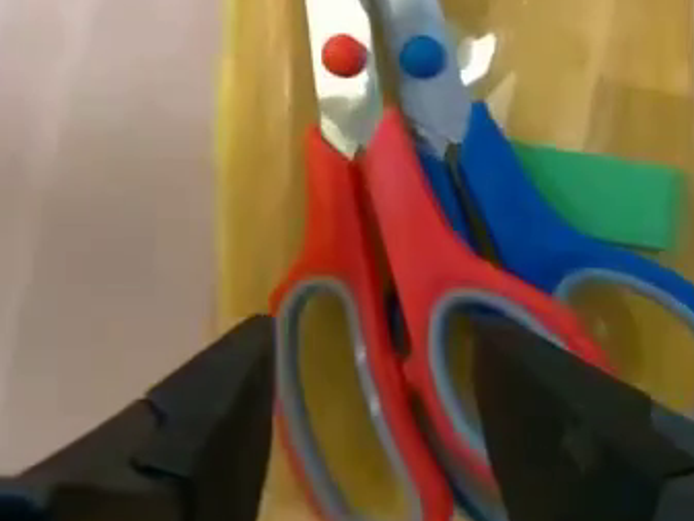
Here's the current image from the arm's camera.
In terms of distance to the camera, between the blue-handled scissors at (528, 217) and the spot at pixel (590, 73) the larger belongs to the spot at pixel (590, 73).
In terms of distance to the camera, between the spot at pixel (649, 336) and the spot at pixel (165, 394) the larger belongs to the spot at pixel (649, 336).
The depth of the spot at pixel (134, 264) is 17 centimeters.
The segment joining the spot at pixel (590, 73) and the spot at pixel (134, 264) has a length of 12 centimeters.
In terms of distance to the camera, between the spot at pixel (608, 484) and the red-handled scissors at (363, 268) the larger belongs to the red-handled scissors at (363, 268).
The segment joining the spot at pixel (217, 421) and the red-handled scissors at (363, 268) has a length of 6 centimeters.
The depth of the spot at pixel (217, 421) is 7 centimeters.
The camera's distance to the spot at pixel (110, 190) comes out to 17 centimeters.
